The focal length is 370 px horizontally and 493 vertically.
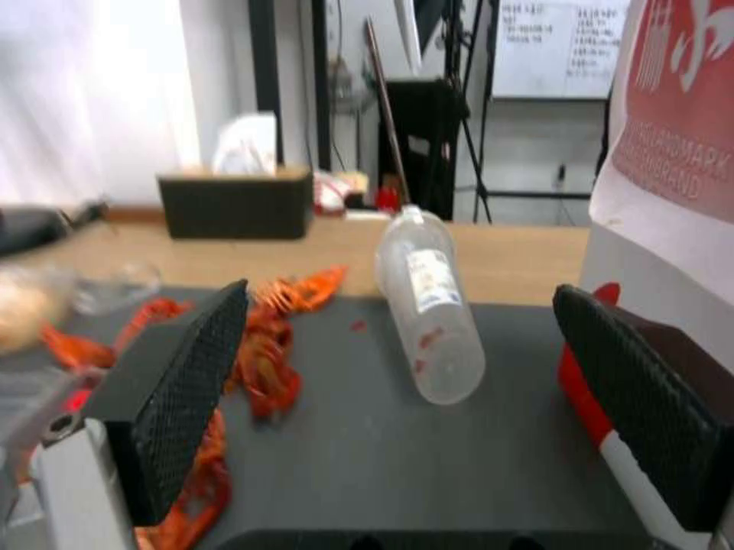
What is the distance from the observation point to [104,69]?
0.603 meters

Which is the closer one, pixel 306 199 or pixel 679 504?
pixel 679 504

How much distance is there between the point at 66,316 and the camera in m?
0.404

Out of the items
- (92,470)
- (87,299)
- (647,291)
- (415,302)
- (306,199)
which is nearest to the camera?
(92,470)

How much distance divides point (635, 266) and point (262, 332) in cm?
29.2

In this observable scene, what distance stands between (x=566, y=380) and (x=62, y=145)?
0.890 m

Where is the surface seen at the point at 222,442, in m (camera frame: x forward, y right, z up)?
(0.258, -0.100, -0.084)

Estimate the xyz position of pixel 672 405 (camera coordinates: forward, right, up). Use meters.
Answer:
(0.077, 0.063, -0.019)

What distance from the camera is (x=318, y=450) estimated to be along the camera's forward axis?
27.8 centimetres

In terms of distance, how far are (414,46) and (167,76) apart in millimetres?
683

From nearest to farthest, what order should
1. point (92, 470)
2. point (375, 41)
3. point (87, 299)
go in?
point (92, 470)
point (87, 299)
point (375, 41)

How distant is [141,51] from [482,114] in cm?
214.3

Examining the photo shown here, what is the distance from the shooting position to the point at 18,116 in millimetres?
705

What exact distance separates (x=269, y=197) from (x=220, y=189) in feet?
0.251

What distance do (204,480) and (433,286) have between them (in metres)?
0.203

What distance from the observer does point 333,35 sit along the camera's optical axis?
2411mm

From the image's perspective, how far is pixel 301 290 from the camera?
433 millimetres

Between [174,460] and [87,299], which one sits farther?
[87,299]

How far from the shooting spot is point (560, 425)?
290 mm

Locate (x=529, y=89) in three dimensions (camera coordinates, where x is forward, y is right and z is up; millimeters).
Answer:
(2262, 987, 871)

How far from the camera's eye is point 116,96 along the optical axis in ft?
2.020

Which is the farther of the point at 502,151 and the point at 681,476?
the point at 502,151

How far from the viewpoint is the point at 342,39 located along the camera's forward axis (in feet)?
8.076
